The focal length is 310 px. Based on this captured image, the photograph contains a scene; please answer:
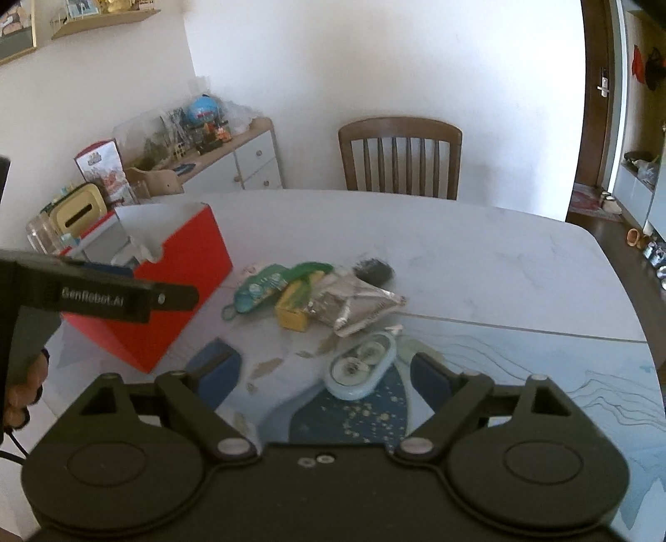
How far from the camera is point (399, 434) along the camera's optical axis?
0.231m

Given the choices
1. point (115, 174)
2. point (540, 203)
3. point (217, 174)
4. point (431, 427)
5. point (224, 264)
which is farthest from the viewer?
point (540, 203)

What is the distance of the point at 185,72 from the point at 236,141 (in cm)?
48.7

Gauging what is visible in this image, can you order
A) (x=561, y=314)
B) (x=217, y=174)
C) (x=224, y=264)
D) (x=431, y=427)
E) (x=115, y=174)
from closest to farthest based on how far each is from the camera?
(x=431, y=427)
(x=561, y=314)
(x=224, y=264)
(x=115, y=174)
(x=217, y=174)

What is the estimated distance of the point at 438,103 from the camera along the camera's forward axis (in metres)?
0.925

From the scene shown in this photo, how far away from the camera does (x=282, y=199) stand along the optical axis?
1.965 feet

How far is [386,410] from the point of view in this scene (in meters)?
0.251

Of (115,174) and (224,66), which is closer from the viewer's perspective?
(115,174)

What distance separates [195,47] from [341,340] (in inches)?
55.69

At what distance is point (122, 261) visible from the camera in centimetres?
41.9

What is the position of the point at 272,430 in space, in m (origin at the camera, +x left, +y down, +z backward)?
(0.048, 0.128, -0.248)

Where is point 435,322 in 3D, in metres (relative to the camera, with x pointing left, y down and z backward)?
(-0.116, 0.040, -0.317)

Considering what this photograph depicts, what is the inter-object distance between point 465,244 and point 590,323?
0.210m

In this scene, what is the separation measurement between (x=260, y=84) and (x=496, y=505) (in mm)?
1367

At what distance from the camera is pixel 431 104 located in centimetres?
93.7

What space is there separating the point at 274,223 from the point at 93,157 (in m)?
0.606

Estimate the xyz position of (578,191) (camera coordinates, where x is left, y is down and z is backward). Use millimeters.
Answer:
(-2145, -799, -1906)

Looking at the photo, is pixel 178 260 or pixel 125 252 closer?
pixel 178 260

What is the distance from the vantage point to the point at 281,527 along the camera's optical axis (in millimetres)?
37

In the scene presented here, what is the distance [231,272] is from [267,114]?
1000mm

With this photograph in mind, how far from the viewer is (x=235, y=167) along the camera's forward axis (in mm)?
995

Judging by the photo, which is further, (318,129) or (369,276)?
(318,129)

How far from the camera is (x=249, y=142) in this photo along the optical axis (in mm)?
1041
